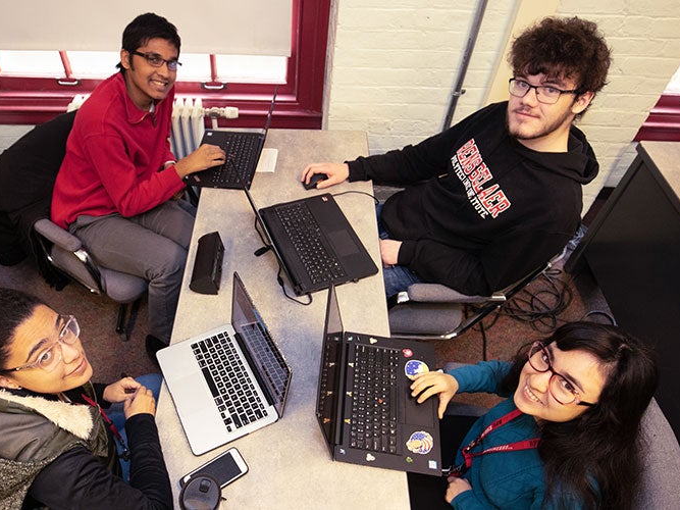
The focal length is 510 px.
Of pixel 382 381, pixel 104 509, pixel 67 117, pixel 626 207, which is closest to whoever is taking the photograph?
pixel 104 509

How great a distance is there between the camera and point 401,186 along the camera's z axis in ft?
7.21

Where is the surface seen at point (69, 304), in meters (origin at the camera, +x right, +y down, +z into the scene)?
(-1.31, 0.24, 2.41)

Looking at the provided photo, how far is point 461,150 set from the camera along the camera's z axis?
1942 millimetres

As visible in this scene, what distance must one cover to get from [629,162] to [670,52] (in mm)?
922

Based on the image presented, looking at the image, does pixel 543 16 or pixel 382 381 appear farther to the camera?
pixel 543 16

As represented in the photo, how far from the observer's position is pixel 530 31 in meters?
1.67

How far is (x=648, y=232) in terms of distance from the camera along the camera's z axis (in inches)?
89.5

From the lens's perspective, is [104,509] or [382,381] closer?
[104,509]

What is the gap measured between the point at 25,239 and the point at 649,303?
8.52ft

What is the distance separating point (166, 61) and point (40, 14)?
34.6 inches

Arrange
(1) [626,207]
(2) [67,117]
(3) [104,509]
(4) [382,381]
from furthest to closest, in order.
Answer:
1. (1) [626,207]
2. (2) [67,117]
3. (4) [382,381]
4. (3) [104,509]

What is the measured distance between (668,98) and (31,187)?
3.19 metres

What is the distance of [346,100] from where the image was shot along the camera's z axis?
7.83ft

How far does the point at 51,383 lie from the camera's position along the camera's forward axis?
1.17 m

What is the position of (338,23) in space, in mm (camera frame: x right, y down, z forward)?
(-6, -954, 2095)

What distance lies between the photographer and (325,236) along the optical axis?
1.76m

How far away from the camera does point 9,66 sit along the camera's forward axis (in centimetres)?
252

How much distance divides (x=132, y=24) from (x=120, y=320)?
1.28m

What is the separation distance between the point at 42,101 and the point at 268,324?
1967 millimetres

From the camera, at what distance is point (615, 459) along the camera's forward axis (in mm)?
1179

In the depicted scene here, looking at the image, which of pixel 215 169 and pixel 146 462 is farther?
pixel 215 169

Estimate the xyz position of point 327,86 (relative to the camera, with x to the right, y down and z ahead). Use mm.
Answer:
(-61, -812, 2441)
